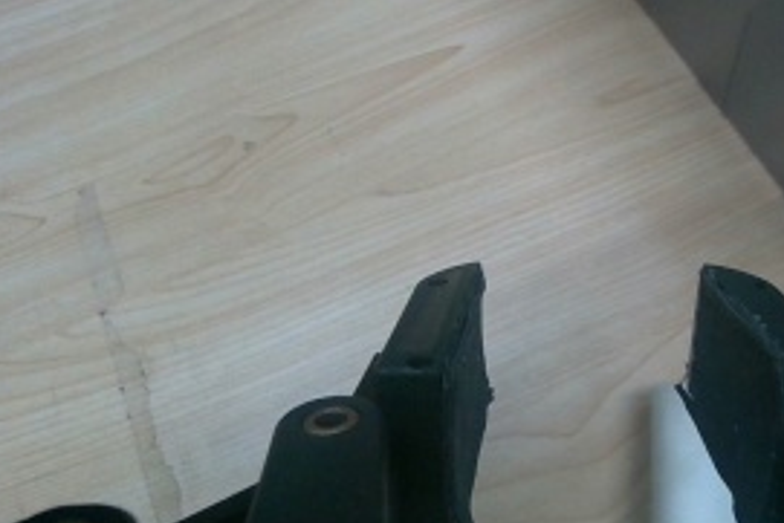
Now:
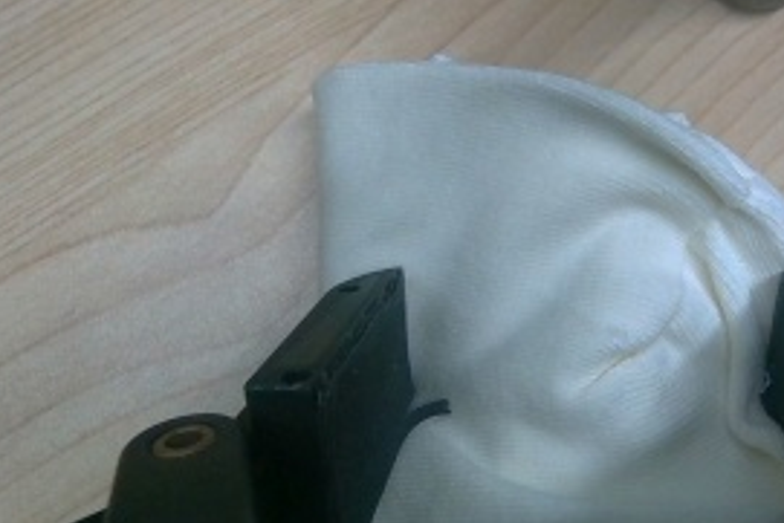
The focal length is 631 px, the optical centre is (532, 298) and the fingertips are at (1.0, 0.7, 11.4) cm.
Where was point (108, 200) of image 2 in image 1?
[513, 415]
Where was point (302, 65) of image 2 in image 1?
[635, 349]
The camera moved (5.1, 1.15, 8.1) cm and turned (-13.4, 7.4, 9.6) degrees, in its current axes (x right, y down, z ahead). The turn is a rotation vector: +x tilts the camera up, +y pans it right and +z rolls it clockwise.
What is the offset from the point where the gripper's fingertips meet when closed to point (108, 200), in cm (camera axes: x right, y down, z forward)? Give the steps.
In image 1: (513, 415)
Lens distortion: small
With the camera's turn undone = (513, 415) rotated by (13.4, -7.4, -9.6) degrees = (439, 275)
Shift in x = 439 − 108 = 331 px
Pixels from centre = 439 − 532 = -93 px
Depth = (focal length × move right − pixels from centre × move ahead) / shift = (631 × 5.1 − (-93) × 8.1) / 331 = (3218.1 − (-753.3)) / 331 = 3971.4 / 331 = 12.0 cm
Right of the camera = (x − centre x) × depth / focal length = (108 − 532) × 12.0 / 631 = -8.1 cm
Down from the camera = (y − centre y) × depth / focal length = (200 − 298) × 12.0 / 631 = -1.9 cm
Offset = (right, down, depth) − fingertips = (-8.1, -1.9, 12.0) − (1.0, 0.7, 11.4) = (-9.1, -2.6, 0.6) cm
Would the fingertips close on that exact spot? no
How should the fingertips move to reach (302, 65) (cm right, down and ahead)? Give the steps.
In image 1: (635, 349)
Lens distortion: small
With the camera's turn undone = (635, 349) rotated by (13.4, -7.4, -9.6) degrees = (548, 190)
Shift in x = 548 − 302 = 246 px
Pixels from centre = 548 − 532 = 16 px
Depth = (focal length × move right − pixels from centre × move ahead) / shift = (631 × 5.1 − 16 × 8.1) / 246 = (3218.1 − 129.6) / 246 = 3088.5 / 246 = 12.6 cm
Right of the camera = (x − centre x) × depth / focal length = (302 − 532) × 12.6 / 631 = -4.6 cm
Down from the camera = (y − centre y) × depth / focal length = (65 − 298) × 12.6 / 631 = -4.7 cm
Offset = (right, down, depth) − fingertips = (-4.6, -4.7, 12.6) − (1.0, 0.7, 11.4) = (-5.6, -5.4, 1.2) cm
Would the fingertips close on that exact spot? no
